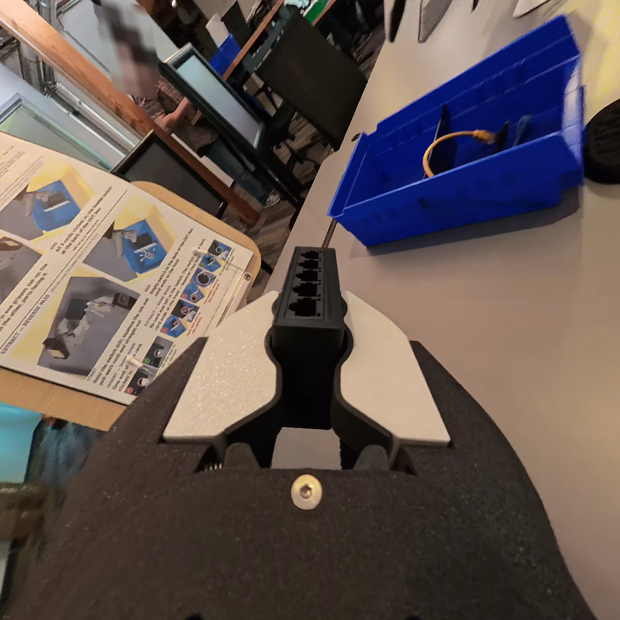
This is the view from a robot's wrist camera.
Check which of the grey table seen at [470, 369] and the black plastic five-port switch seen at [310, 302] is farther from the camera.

The grey table.

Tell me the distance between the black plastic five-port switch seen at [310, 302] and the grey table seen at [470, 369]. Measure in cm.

25.7 centimetres.

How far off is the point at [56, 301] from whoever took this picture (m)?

0.330 metres.

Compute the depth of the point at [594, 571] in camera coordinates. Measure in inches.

6.8 inches.

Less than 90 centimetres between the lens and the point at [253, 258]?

Yes.

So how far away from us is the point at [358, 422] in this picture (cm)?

6.8 centimetres.

